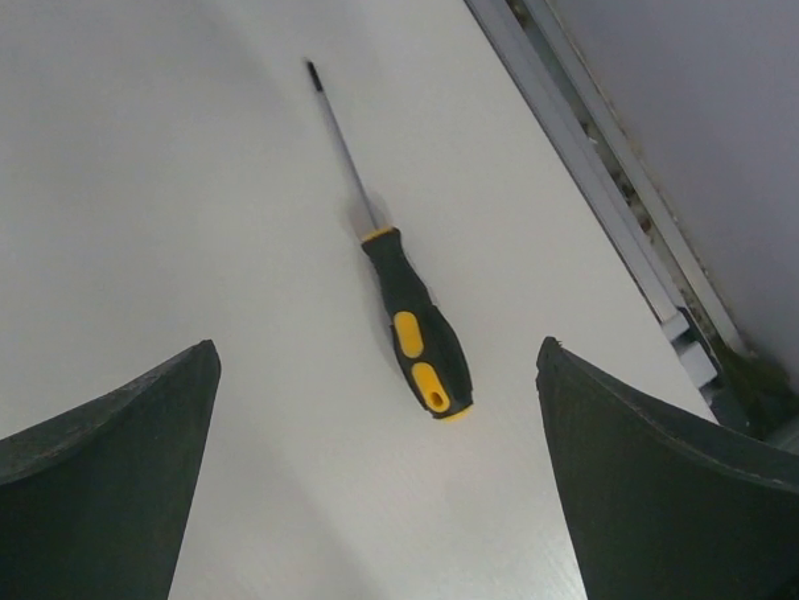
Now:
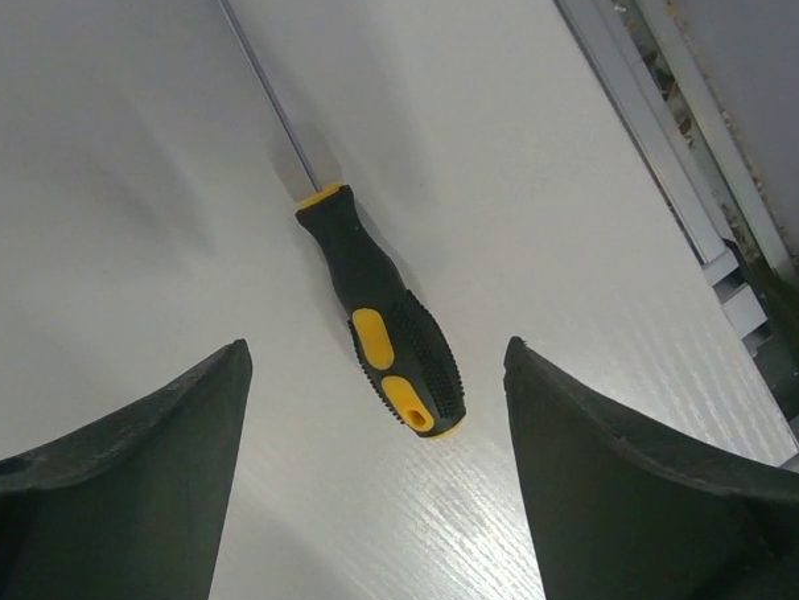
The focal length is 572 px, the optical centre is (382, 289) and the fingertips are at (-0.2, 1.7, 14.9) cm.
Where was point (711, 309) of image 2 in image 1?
[670, 359]
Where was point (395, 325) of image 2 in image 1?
[425, 326]
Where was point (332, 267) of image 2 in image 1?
[382, 281]
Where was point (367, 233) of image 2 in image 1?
[409, 261]
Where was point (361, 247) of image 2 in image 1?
[404, 270]
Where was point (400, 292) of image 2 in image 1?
[429, 306]
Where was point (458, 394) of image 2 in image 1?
[468, 388]
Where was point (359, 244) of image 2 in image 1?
[403, 267]
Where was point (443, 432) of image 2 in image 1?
[453, 414]
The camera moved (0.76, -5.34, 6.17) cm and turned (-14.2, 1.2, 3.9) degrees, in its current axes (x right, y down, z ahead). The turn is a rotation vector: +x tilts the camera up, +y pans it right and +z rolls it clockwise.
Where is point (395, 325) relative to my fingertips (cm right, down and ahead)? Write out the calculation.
Same point in image 1: (425, 326)
Lens distortion: small
Corrected for the turn = (425, 326) rotated by (14.2, -1.2, -3.9) degrees = (411, 180)
Parallax in y = 180 - 325 = -145 px
Pixels from centre = 180 - 289 = -109 px
Depth = (focal length · move down - pixels from centre · move ahead) / parallax = (572 · (-5.34) - (-109) · 6.17) / (-145) = (-3054.48 - (-672.53)) / (-145) = -2381.95 / (-145) = 16.4 cm
Right of the camera = (x - centre x) · depth / focal length = (395 - 382) · 16.4 / 572 = 0.4 cm
Down from the camera = (y - centre y) · depth / focal length = (325 - 289) · 16.4 / 572 = 1.0 cm
From the fingertips = (right, down, depth) - fingertips = (0.4, 1.0, 16.4) - (-0.2, 1.7, 14.9) = (0.6, -0.7, 1.5) cm
If I closed now, would that point be between the fingertips? maybe
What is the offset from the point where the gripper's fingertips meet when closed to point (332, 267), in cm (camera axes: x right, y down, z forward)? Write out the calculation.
Same point in image 1: (382, 281)
Lens distortion: small
Corrected for the turn = (382, 281) rotated by (14.2, -1.2, -3.9) degrees = (364, 136)
Parallax in y = 136 - 267 = -131 px
Pixels from centre = 136 - 289 = -153 px
Depth = (focal length · move down - pixels from centre · move ahead) / parallax = (572 · (-5.34) - (-153) · 6.17) / (-131) = (-3054.48 - (-944.01)) / (-131) = -2110.47 / (-131) = 16.1 cm
Right of the camera = (x - centre x) · depth / focal length = (332 - 382) · 16.1 / 572 = -1.4 cm
Down from the camera = (y - centre y) · depth / focal length = (267 - 289) · 16.1 / 572 = -0.6 cm
From the fingertips = (right, down, depth) - fingertips = (-1.4, -0.6, 16.1) - (-0.2, 1.7, 14.9) = (-1.2, -2.3, 1.2) cm
If I closed now, would that point be between the fingertips? no
